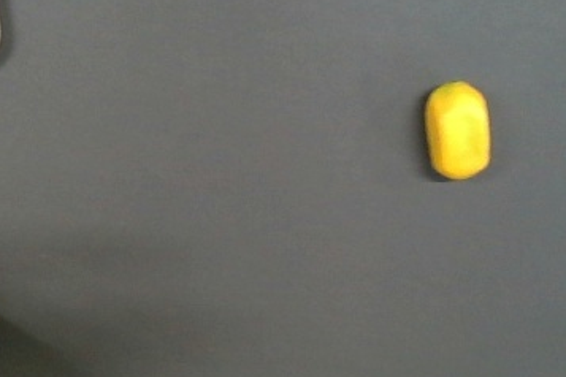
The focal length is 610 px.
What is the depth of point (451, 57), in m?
0.52
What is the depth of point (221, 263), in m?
0.59
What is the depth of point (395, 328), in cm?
59.8
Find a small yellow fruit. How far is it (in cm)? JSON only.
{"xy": [457, 114], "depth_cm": 48.9}
